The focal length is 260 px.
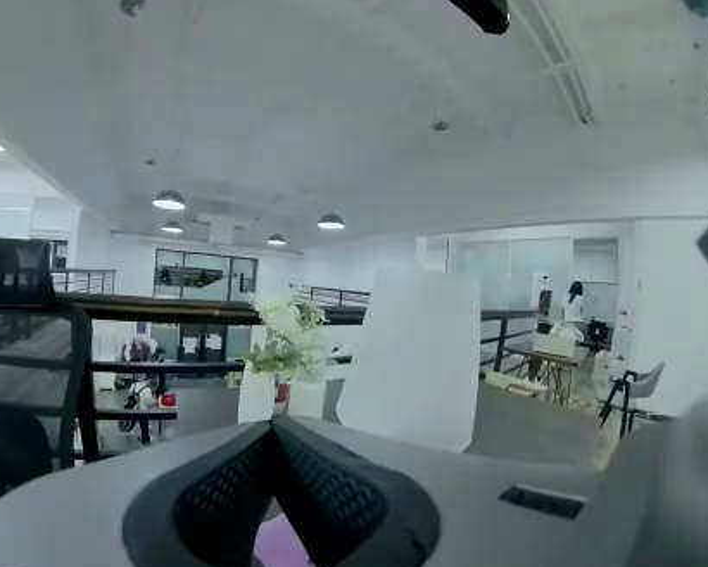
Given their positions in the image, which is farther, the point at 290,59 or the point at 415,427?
the point at 290,59

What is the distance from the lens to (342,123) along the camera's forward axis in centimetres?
334.7

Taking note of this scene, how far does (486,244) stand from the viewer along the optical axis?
516.9 centimetres

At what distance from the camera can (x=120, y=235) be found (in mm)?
4736

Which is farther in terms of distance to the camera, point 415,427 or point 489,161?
point 489,161

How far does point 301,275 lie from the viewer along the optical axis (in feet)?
25.10

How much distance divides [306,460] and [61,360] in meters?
0.65

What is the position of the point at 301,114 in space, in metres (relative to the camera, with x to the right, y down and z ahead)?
(-0.590, -2.265, 3.086)

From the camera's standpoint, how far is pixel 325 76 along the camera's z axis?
2.50 metres

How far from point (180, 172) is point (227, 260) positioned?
3.42 m

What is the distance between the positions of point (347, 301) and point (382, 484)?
6.23m

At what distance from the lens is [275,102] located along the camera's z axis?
278.6 cm

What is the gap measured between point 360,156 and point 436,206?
1499 millimetres

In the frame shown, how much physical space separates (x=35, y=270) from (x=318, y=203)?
5.69m

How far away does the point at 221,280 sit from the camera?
6.75m

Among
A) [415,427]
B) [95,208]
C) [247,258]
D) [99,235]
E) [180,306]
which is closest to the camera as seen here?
[415,427]

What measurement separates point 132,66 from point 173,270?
17.928ft

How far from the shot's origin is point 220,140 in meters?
3.23

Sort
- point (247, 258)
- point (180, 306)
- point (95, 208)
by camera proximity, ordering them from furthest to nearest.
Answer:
point (247, 258) → point (95, 208) → point (180, 306)

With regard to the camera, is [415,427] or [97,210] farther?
[97,210]

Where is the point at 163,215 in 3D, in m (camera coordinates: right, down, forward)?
(-4.402, -1.686, 4.906)

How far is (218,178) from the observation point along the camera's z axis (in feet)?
13.93

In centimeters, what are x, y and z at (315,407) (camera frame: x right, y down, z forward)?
(-7.9, 28.5, 56.2)
